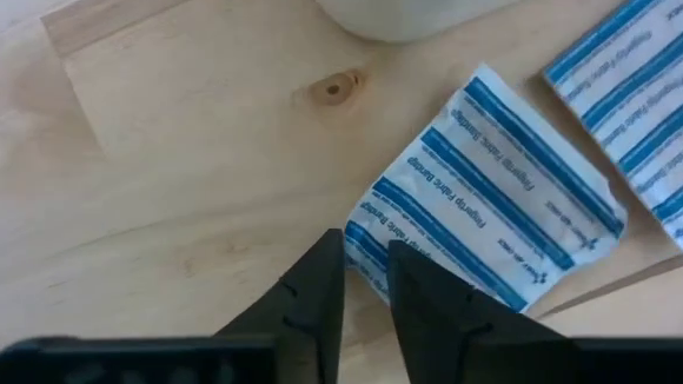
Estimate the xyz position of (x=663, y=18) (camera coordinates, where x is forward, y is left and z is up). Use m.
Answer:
(0.097, -0.081, 0.044)

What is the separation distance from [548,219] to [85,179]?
0.13 meters

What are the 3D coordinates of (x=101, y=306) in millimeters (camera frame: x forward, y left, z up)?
(116, 75, -36)

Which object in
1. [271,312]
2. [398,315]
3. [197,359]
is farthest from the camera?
[398,315]

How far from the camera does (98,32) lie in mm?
101

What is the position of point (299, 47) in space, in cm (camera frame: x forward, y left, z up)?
(10.1, 1.1, 3.9)

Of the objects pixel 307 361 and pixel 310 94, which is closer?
pixel 307 361

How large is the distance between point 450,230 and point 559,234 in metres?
0.03

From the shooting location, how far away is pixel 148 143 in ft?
0.35

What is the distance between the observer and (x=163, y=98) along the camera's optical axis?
0.10 metres

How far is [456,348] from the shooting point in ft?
0.20

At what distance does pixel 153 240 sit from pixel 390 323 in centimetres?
7.6

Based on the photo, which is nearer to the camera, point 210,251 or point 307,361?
point 307,361

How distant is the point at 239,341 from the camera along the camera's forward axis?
1.41 inches

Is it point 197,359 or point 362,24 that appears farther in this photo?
point 362,24

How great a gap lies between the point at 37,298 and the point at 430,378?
4.72 inches

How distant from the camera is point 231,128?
10.6 cm

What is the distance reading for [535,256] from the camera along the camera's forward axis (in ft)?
0.35

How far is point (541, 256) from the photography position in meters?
0.11

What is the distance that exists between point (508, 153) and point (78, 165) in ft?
0.40

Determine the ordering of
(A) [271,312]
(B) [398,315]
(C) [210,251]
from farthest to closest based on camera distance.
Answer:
(C) [210,251] > (B) [398,315] > (A) [271,312]

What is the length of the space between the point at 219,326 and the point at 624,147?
0.412ft

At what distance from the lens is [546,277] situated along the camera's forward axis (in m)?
0.11
